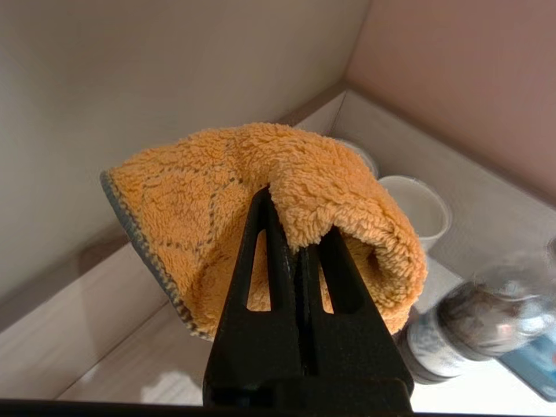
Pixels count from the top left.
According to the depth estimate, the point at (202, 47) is 0.238 m from the camera.
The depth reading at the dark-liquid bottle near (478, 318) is 0.309 m.
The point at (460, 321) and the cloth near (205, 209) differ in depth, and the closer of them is the cloth near (205, 209).
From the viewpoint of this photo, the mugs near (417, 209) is 0.428 m away.
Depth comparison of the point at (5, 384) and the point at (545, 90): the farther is the point at (545, 90).
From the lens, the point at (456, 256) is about 0.479 m away.
